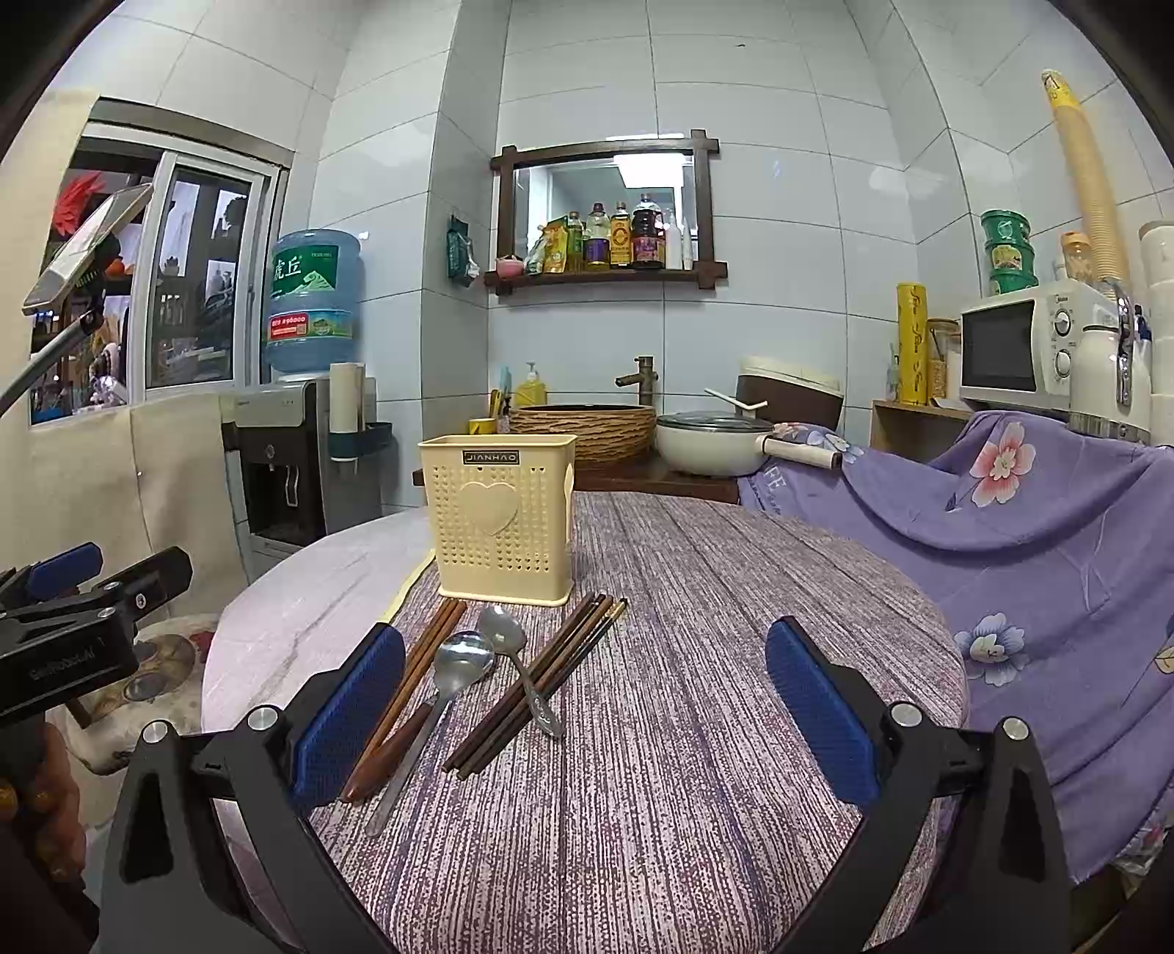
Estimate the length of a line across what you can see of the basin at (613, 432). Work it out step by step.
Real size ≈ 13.6 cm
Opposite edges: (583, 404), (583, 462)
Size in the image = 462 − 404 = 58 px
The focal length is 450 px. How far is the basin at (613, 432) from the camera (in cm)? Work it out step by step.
Depth = focal length × real size / size in the image = 450 × 13.6 / 58 = 105.5 cm
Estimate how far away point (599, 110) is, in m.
1.183
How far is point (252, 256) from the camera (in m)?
0.941
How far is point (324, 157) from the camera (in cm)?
102.9
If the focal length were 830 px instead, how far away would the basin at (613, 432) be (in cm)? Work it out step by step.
Depth = focal length × real size / size in the image = 830 × 13.6 / 58 = 194.6 cm
